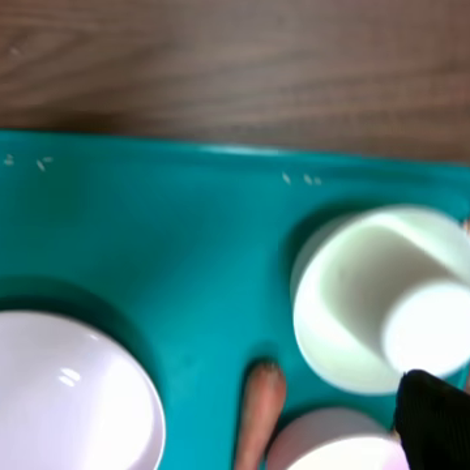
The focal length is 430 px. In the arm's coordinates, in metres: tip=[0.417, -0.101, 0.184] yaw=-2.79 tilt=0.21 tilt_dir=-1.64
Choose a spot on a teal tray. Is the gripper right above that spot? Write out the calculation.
Teal tray: at (137, 236)
Spot straight below the gripper: (169, 214)
Offset right in the picture ≈ -0.021 m
Offset up in the picture ≈ -0.015 m
Picture right, in the arm's axes = (cos(yaw), sin(yaw)) = (cos(-2.79), sin(-2.79)) = (-0.939, -0.344)
Picture up, in the arm's axes = (-sin(yaw), cos(yaw)) = (0.344, -0.939)
Move = offset right × picture right + offset up × picture up = -0.021 × (-0.939, -0.344) + (-0.015) × (0.344, -0.939) = (0.015, 0.021) m
Target = tip + move = (0.417, -0.101) + (0.015, 0.021) = (0.432, -0.080) m
Distance to move = √(0.015² + 0.021²) = 0.026 m
Lined up (within 0.02 m)? 0.026 ≥ 0.02, so no
